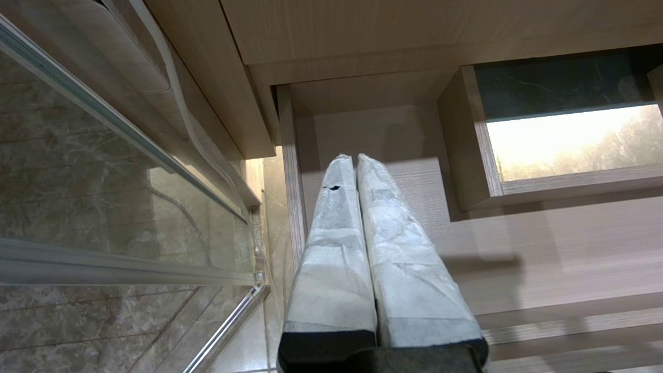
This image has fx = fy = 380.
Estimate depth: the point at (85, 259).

23.0 centimetres

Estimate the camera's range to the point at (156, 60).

31.0 centimetres

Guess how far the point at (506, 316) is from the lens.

52.6 centimetres

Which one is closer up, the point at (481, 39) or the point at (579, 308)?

the point at (481, 39)

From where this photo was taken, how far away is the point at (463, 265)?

58.3 centimetres

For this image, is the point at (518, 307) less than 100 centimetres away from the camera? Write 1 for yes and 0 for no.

1

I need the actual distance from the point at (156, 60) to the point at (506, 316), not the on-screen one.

52.8 centimetres

